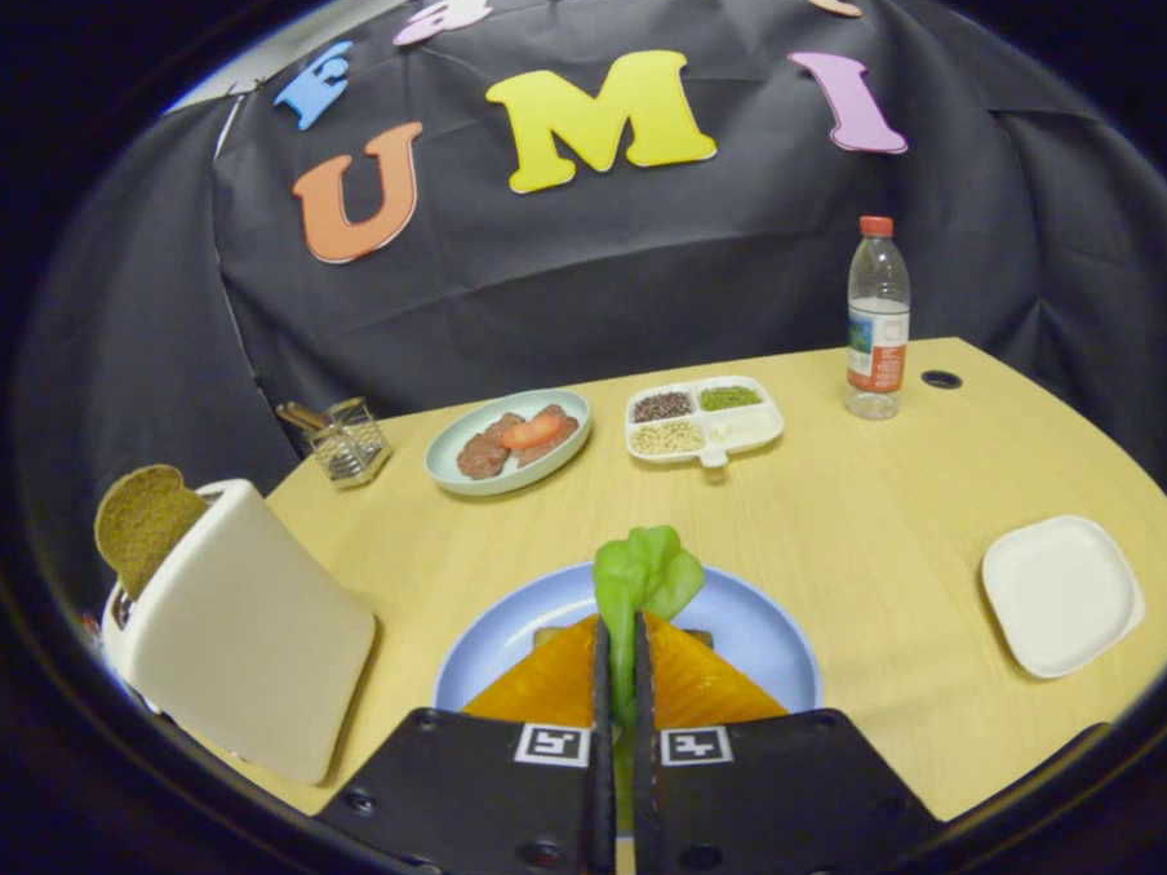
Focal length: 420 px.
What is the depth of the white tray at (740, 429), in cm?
44.6
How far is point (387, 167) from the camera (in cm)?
50.5
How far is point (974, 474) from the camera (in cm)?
28.1
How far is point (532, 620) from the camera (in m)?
0.231
